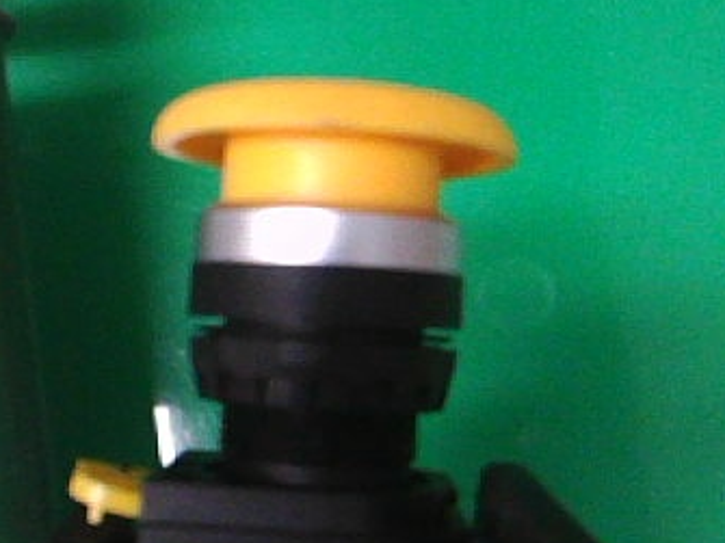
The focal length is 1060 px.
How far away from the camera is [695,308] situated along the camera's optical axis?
226 millimetres

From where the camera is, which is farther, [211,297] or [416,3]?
[416,3]

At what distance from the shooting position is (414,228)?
0.336ft

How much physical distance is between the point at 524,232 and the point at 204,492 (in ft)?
0.465

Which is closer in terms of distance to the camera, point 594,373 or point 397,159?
point 397,159

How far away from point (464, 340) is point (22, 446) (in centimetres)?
9.9

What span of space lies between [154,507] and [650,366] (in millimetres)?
150

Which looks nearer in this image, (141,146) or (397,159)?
(397,159)

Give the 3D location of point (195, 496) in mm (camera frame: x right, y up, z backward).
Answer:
(-15, -20, -95)

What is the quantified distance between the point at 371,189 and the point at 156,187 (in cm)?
12.5

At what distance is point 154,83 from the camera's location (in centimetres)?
22.3

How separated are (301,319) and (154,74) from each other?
0.139 meters

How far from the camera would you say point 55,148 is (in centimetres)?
21.8

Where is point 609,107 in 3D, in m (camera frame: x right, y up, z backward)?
(0.052, 0.035, -0.232)

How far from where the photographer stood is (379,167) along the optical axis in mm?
102

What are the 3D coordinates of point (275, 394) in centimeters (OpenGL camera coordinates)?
(-0.8, -1.1, -9.8)

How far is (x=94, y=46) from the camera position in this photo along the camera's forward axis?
8.77 inches

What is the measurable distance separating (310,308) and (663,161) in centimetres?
15.2

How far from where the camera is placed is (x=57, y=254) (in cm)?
21.4

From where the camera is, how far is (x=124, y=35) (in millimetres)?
224

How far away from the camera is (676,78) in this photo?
234 millimetres
